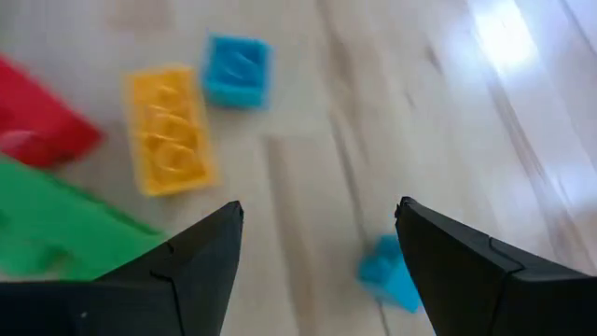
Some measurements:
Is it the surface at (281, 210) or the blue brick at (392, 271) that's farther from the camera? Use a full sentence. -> Of the surface at (281, 210) and the blue brick at (392, 271), the one with the larger depth is the surface at (281, 210).
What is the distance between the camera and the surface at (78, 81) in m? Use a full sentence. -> The scene depth at the surface at (78, 81) is 0.171 metres.
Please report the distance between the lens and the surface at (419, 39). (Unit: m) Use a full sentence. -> In camera coordinates, the surface at (419, 39) has a depth of 0.218 metres.
